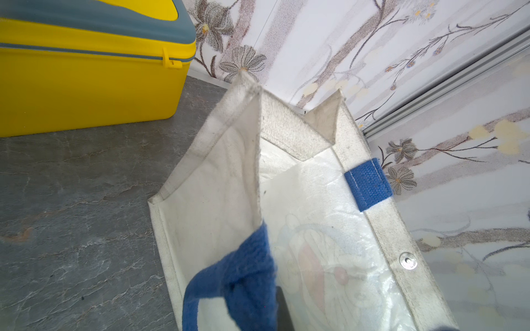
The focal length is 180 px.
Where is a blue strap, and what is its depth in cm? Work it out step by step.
Position in the image: (367, 181)
Endpoints: (352, 192), (385, 176)
Size in pixels = √((385 − 352)² + (192 − 176)²) = 37 px
Actual size ≈ 3.5 cm
Depth = focal length × actual size ÷ size in pixels = 180 × 3.5 ÷ 37 = 17.0 cm
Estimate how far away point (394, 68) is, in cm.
51.6
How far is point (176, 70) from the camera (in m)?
0.207
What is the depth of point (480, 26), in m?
0.439
